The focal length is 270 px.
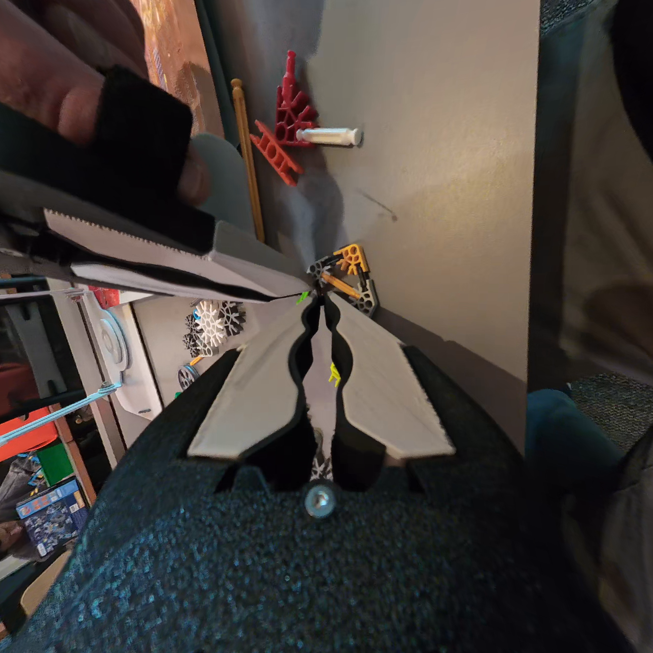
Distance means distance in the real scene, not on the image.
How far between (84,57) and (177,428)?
0.380 feet

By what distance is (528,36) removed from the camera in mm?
84

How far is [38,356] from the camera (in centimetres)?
111.8

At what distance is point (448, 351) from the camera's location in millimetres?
122

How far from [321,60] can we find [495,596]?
0.180 metres

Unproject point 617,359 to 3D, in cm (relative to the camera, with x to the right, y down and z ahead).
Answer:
(18.1, 2.0, 17.0)

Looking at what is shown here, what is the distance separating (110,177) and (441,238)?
11.1 centimetres

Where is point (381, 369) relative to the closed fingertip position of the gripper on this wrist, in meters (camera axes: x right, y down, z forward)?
(0.017, 0.029, -0.065)

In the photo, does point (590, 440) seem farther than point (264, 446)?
Yes

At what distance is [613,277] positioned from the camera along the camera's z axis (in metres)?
0.159

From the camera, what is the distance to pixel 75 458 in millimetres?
1398

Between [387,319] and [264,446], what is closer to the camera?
[264,446]

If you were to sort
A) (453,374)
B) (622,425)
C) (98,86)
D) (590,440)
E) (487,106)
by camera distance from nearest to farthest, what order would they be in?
(98,86)
(487,106)
(453,374)
(590,440)
(622,425)

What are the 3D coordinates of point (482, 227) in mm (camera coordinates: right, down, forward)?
(59, -37, 103)

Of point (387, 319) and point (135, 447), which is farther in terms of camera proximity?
point (387, 319)

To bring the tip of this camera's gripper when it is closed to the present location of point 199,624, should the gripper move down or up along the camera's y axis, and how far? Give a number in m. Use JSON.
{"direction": "down", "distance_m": 0.057}

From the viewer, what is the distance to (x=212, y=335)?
22.2cm

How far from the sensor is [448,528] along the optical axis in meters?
0.048

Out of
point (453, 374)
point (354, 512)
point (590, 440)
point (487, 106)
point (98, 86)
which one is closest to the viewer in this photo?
point (354, 512)

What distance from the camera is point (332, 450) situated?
7.04 inches

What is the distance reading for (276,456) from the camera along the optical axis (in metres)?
0.068

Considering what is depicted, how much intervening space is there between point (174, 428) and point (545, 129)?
229 mm

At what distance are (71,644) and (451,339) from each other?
127 mm

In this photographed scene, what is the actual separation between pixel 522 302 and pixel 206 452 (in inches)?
4.49

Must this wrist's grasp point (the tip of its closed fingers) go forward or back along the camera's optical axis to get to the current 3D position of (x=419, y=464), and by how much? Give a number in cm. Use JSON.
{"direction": "back", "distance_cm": 9.0}

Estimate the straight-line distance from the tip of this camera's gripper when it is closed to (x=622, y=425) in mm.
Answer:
891

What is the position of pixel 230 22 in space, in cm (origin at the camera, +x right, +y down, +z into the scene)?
(-5.0, -16.0, 14.4)
